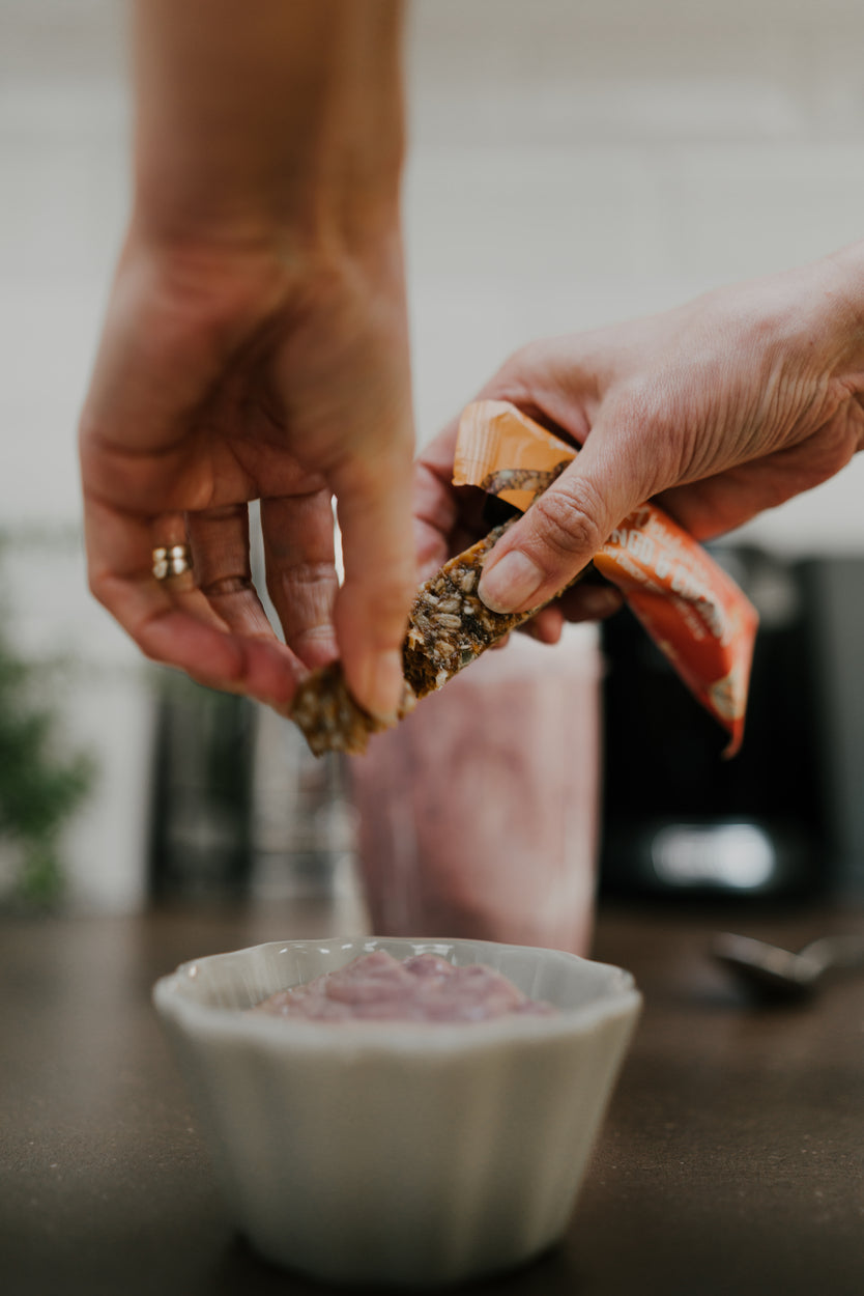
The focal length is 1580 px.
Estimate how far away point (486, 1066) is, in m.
0.288
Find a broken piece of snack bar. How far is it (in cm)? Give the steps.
Pixel: (424, 654)
Endpoints: (307, 740), (510, 523)
Span in pixels = √((510 − 307)² + (740 − 523)²) = 297 px
True span ≈ 7.5 cm
Depth = focal length × true span / span in pixels = 1580 × 7.5 / 297 = 39.9 cm
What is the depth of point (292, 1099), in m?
0.291
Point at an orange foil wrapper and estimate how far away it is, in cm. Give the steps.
Pixel: (630, 561)
Endpoints: (469, 405), (749, 675)
Span in pixels = √((749 − 469)² + (675 − 405)²) = 389 px
True span ≈ 10.6 cm
Depth = focal length × true span / span in pixels = 1580 × 10.6 / 389 = 43.1 cm
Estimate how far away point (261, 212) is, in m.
0.280
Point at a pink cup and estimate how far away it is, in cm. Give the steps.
Pixel: (489, 803)
Endpoints: (437, 934), (574, 626)
Span in pixels = √((574 − 437)² + (934 − 626)²) = 337 px
True span ≈ 11.9 cm
Depth = focal length × true span / span in pixels = 1580 × 11.9 / 337 = 55.8 cm
